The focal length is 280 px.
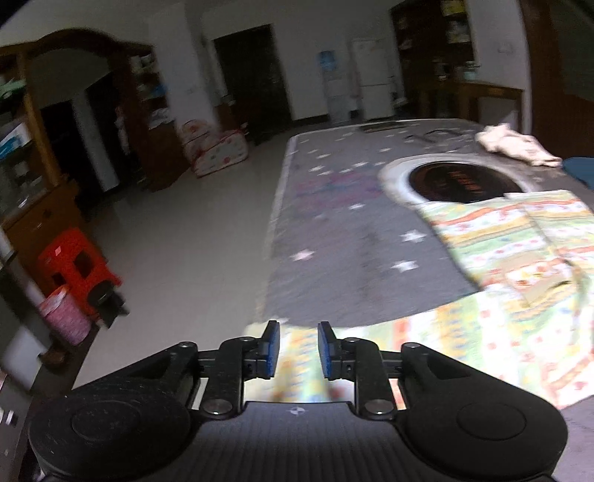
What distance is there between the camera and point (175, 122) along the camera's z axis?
11.353 feet

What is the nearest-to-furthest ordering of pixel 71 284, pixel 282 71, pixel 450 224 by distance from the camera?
1. pixel 450 224
2. pixel 71 284
3. pixel 282 71

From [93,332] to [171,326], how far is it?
578 millimetres

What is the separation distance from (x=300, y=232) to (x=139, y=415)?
34.6 centimetres

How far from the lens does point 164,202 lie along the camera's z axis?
2.805m

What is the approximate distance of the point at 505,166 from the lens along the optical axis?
45.4 cm

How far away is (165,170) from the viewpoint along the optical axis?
3343 mm

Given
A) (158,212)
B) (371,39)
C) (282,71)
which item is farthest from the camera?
(282,71)

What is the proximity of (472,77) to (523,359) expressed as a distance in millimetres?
3045

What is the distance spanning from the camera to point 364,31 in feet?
11.169

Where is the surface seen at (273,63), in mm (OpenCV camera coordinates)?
(-432, -3360, 3812)

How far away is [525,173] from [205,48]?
479.6 cm

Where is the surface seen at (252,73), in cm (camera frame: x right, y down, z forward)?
(-79.1, -320.0, 390.4)

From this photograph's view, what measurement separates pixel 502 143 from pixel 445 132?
0.780 ft

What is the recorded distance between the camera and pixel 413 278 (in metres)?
0.268

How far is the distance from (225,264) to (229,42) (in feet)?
14.085

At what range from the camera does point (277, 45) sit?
361.2cm

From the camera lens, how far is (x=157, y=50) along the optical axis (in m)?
2.774

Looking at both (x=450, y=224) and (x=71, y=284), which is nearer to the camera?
(x=450, y=224)

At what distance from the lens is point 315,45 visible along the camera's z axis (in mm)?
3625

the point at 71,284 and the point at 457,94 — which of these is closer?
the point at 71,284

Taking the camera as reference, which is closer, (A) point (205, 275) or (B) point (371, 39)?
(A) point (205, 275)

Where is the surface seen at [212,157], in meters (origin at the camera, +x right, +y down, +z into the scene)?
(-1.047, -1.249, 3.059)
